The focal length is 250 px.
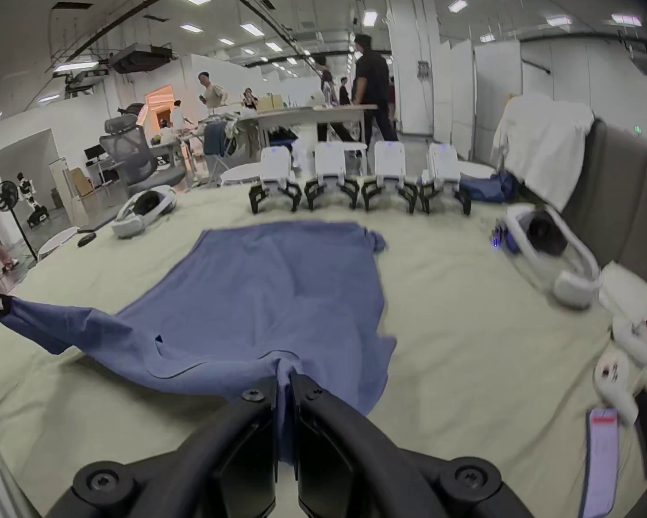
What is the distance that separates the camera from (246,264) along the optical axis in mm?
480

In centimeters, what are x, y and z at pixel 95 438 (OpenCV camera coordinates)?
(-27.9, 23.0, 16.7)

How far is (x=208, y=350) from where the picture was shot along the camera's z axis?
30.5 cm

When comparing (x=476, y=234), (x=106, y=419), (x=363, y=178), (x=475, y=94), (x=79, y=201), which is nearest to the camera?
(x=106, y=419)

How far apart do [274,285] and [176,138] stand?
2531mm

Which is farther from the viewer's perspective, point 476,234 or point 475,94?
point 475,94

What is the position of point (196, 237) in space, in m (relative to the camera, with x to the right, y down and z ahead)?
(-0.345, -0.062, 0.625)

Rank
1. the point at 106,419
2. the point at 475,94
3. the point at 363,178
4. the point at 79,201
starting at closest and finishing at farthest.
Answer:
the point at 106,419 < the point at 363,178 < the point at 79,201 < the point at 475,94

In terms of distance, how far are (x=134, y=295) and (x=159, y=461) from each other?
51.3cm

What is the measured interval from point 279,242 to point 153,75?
8213mm

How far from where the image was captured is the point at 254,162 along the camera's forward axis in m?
2.498

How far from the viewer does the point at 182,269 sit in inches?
18.94

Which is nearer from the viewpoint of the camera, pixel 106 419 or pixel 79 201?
pixel 106 419

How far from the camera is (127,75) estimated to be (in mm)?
4569

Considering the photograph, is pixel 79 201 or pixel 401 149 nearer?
pixel 401 149

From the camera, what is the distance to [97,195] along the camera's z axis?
4271mm

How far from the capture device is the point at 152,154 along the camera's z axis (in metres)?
1.981

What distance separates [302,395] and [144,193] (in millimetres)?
1023

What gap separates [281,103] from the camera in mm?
6444

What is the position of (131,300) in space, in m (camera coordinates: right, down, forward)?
(-0.390, 0.083, 0.406)

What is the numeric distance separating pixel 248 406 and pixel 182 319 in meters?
0.353

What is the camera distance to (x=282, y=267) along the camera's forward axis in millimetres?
466

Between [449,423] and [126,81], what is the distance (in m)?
9.149
